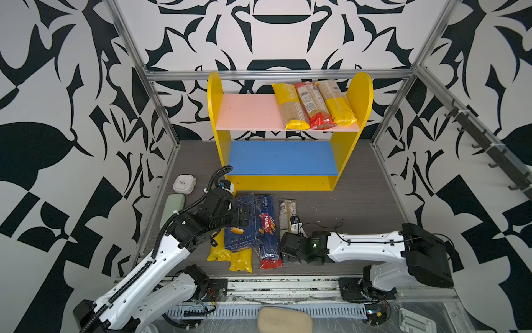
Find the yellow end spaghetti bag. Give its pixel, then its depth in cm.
(341, 111), 71.9 cm
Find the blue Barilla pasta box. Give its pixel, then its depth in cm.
(245, 237), 77.0 cm
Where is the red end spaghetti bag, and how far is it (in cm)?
(315, 106), 72.9 cm
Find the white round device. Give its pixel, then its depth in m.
(183, 184), 1.001 m
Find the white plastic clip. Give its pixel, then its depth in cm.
(409, 322), 67.7 cm
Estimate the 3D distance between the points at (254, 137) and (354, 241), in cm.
87.1
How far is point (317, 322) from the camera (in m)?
0.691
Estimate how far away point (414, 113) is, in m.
0.948
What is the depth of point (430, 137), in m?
0.860
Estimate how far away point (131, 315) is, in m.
0.465
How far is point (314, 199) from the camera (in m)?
0.998
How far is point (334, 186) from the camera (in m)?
0.994
